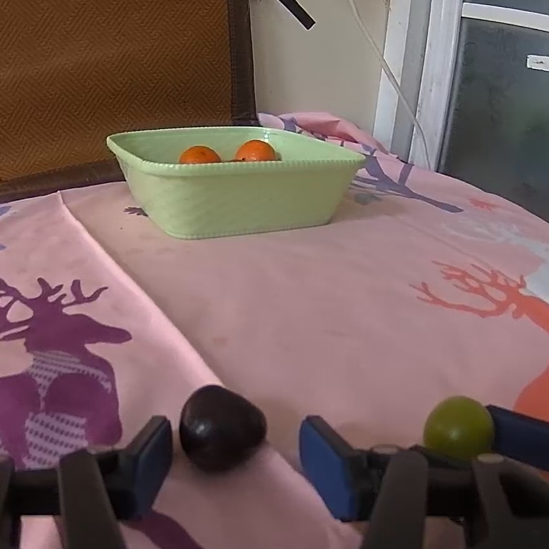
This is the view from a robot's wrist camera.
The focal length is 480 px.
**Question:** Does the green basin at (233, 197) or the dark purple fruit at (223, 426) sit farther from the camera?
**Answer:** The green basin.

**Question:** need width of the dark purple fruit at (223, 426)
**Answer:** Approx. 2.8 centimetres.

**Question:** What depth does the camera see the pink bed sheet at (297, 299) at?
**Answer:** Approx. 25.7 centimetres.

